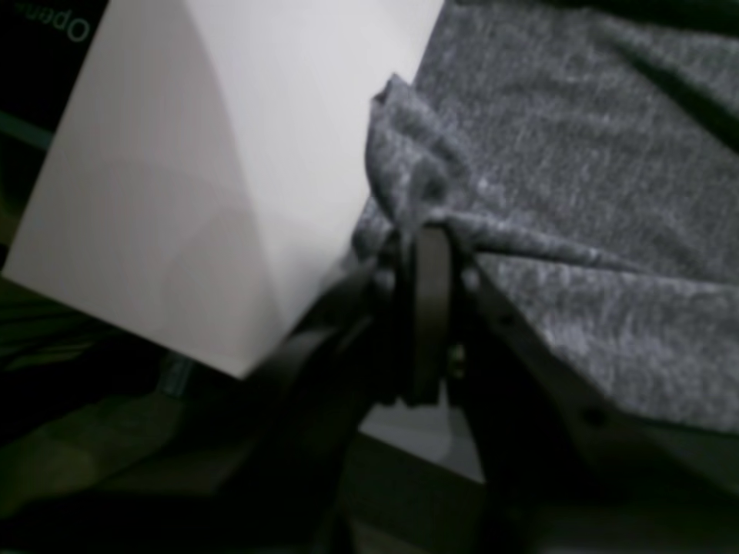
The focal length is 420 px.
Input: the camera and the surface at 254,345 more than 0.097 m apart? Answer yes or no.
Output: Yes.
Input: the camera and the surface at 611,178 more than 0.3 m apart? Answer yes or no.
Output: No.
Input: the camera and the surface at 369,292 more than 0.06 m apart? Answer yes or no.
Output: Yes.
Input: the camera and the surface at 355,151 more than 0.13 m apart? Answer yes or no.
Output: Yes.
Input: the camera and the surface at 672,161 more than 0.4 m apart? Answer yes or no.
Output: No.
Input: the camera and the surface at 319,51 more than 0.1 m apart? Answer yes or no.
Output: Yes.
